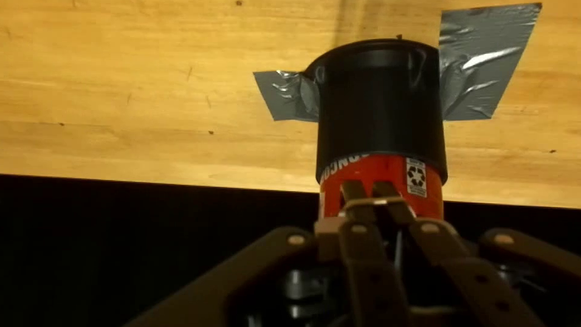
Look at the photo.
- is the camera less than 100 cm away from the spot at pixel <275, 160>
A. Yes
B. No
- A. Yes
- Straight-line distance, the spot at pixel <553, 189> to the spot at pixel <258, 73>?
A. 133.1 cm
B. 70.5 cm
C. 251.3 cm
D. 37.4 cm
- D. 37.4 cm
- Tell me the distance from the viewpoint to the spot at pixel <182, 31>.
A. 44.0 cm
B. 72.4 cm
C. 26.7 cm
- C. 26.7 cm
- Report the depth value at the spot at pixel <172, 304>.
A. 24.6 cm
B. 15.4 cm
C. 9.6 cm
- C. 9.6 cm
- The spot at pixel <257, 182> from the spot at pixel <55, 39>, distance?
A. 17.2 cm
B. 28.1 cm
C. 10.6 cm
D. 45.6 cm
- B. 28.1 cm
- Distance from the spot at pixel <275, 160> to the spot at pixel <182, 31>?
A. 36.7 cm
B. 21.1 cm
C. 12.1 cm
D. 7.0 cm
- B. 21.1 cm
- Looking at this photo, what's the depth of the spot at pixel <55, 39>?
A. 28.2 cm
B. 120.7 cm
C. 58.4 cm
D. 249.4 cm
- A. 28.2 cm
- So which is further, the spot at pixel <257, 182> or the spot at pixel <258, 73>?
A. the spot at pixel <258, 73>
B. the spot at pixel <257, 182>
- B. the spot at pixel <257, 182>
